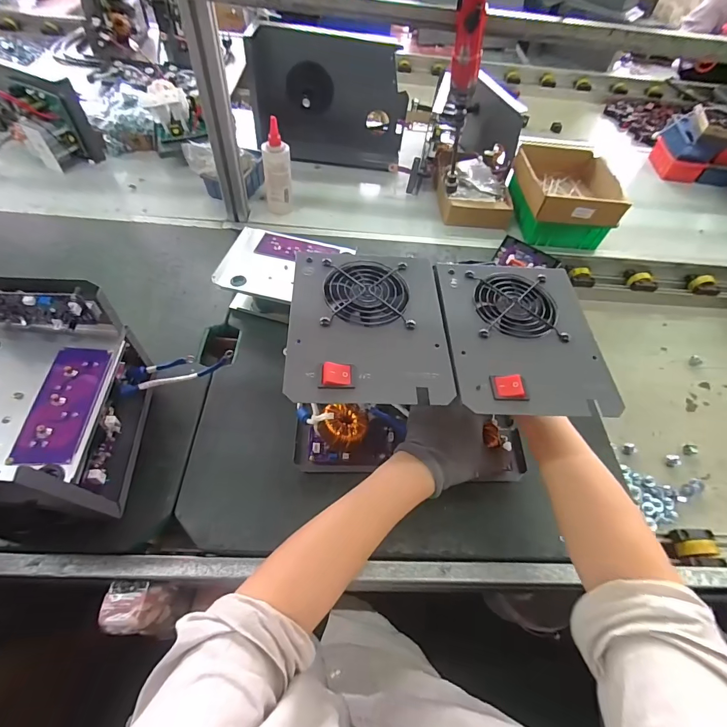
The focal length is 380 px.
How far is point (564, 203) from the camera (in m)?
0.781
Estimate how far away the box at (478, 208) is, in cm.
88.0
